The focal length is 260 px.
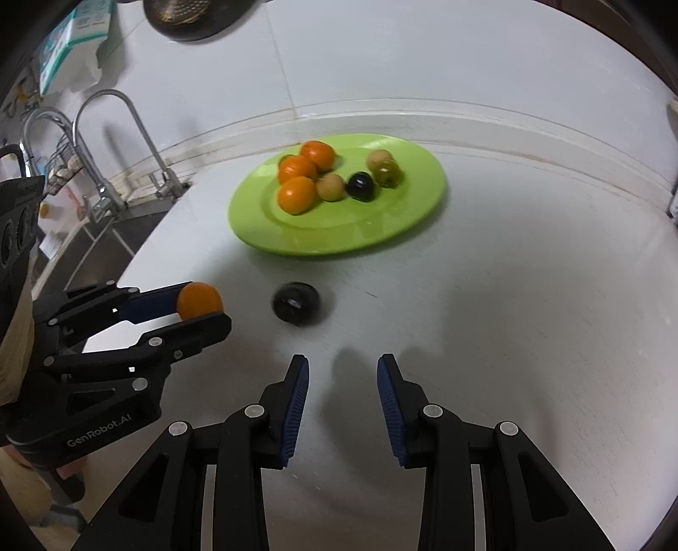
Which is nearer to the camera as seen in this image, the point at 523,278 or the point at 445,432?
the point at 445,432

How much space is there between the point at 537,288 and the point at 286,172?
0.244m

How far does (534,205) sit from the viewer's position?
0.677ft

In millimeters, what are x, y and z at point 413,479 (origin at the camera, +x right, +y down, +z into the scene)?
(37, 98, 107)

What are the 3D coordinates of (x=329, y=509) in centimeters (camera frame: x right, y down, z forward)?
(-0.7, 11.6, 10.3)

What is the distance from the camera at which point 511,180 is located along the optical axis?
0.234 metres

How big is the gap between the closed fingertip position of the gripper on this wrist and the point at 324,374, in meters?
0.028

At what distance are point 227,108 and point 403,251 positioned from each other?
376mm

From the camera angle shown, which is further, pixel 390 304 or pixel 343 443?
pixel 390 304

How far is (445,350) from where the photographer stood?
146mm

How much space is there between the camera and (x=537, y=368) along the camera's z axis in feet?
0.411

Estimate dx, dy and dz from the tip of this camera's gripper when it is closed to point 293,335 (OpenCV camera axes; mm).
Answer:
(-33, -7, 40)

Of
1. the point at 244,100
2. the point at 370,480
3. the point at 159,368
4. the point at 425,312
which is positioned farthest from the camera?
the point at 244,100

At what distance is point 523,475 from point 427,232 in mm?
188

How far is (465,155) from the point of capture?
0.899 feet

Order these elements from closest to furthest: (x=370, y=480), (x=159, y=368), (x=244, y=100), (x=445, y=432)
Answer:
(x=445, y=432), (x=159, y=368), (x=370, y=480), (x=244, y=100)

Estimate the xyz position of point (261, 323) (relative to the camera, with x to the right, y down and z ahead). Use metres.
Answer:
(-0.058, 0.023, 0.179)

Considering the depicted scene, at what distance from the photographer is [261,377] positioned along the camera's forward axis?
0.509ft

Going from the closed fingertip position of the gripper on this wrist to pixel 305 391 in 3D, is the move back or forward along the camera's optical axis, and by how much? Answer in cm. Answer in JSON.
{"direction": "back", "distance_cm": 2.5}

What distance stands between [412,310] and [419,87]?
0.957ft

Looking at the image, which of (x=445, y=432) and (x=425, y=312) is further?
(x=425, y=312)

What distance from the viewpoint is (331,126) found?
12.46 inches

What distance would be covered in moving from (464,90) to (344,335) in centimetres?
33.2

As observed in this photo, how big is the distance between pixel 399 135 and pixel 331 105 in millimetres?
105

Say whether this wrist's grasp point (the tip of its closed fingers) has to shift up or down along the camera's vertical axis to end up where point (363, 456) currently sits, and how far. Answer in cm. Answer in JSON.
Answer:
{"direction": "down", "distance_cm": 5.2}

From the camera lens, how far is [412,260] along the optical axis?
18.9cm

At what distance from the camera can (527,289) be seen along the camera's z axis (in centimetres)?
15.7
